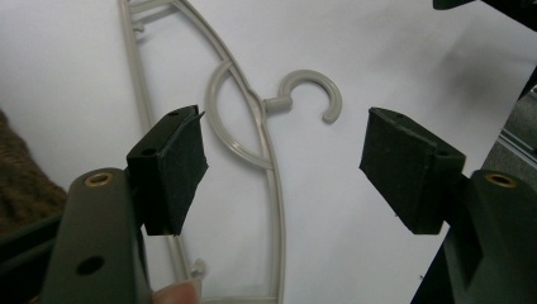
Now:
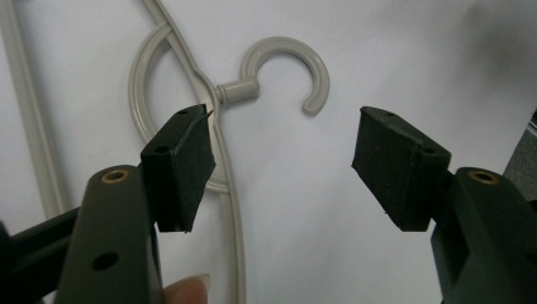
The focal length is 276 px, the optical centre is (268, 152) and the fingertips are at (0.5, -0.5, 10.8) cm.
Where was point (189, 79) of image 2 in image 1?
[244, 96]
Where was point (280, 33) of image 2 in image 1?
[306, 67]
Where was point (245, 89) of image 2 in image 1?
[282, 102]
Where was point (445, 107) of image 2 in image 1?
[431, 122]
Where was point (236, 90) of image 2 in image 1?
[276, 103]
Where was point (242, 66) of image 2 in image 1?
[280, 87]
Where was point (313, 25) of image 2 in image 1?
[329, 62]
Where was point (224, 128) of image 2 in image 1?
[268, 129]
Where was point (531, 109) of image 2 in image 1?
[500, 125]
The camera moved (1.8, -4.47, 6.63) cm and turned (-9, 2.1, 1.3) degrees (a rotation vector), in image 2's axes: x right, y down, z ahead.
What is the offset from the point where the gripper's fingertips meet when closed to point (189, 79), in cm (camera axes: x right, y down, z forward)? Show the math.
Match in image 1: (244, 96)
Lens distortion: small
Corrected for the turn = (244, 96) rotated by (9, -2.1, -1.3) degrees = (231, 49)
Disparity in x = 231 − 189 = 42 px
Pixels from centre = 231 − 268 = -37 px
Depth = (focal length × move right − pixels from centre × move ahead) ÷ disparity = (276 × 1.8 − (-37) × 6.63) ÷ 42 = (496.8 − (-245.31)) ÷ 42 = 742.11 ÷ 42 = 17.7 cm
Right of the camera = (x − centre x) × depth ÷ focal length = (189 − 268) × 17.7 ÷ 276 = -5.1 cm
Down from the camera = (y − centre y) × depth ÷ focal length = (79 − 152) × 17.7 ÷ 276 = -4.7 cm
From the fingertips = (right, down, depth) − fingertips = (-5.1, -4.7, 17.7) − (0.5, -0.5, 10.8) = (-5.6, -4.2, 6.9) cm
If I closed now, would that point be between the fingertips? no
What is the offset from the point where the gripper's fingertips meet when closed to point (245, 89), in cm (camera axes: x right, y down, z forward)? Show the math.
Match in image 1: (282, 102)
Lens distortion: small
Corrected for the turn = (282, 102) rotated by (9, -2.1, -1.3) degrees = (271, 55)
Disparity in y = 55 − 89 = -34 px
Pixels from centre = 55 − 152 = -97 px
Depth = (focal length × move down − pixels from centre × move ahead) ÷ disparity = (276 × (-4.47) − (-97) × 6.63) ÷ (-34) = (-1233.72 − (-643.11)) ÷ (-34) = -590.61 ÷ (-34) = 17.4 cm
Right of the camera = (x − centre x) × depth ÷ focal length = (245 − 268) × 17.4 ÷ 276 = -1.4 cm
Down from the camera = (y − centre y) × depth ÷ focal length = (89 − 152) × 17.4 ÷ 276 = -4.0 cm
From the fingertips = (right, down, depth) − fingertips = (-1.4, -4.0, 17.4) − (0.5, -0.5, 10.8) = (-1.9, -3.5, 6.6) cm
If I closed now, would that point be between the fingertips? no
